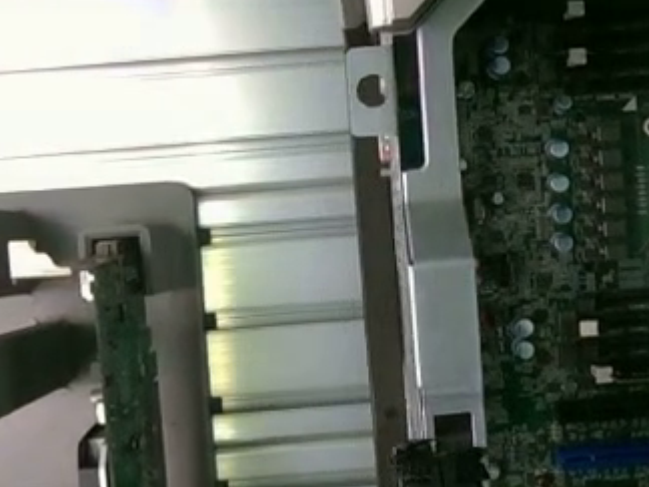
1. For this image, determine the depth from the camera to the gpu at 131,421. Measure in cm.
Estimated at 31.7cm.
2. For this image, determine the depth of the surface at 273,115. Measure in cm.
Estimated at 36.9cm.
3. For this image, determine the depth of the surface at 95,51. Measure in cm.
Estimated at 37.6cm.
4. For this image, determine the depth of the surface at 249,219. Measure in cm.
Estimated at 37.2cm.
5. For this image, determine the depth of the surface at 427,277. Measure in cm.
Estimated at 19.9cm.
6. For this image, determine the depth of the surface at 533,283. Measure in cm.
Estimated at 34.3cm.
